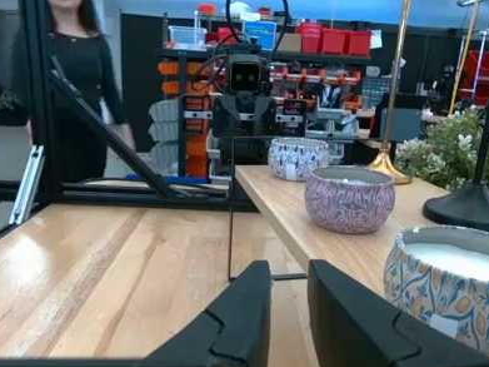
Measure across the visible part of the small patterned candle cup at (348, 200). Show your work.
Real size ≈ 6.0 cm
Opposite edges: (305, 200), (394, 200)
Apparent size = 394 - 305 = 89 px
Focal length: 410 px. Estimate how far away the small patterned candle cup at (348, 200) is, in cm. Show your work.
Distance from the camera = focal length * real size / apparent size = 410 * 6.0 / 89 = 27.6 cm
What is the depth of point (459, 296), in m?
0.138
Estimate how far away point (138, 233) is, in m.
0.641
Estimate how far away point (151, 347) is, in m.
0.378
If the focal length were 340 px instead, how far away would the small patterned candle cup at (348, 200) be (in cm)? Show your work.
Distance from the camera = focal length * real size / apparent size = 340 * 6.0 / 89 = 22.9 cm
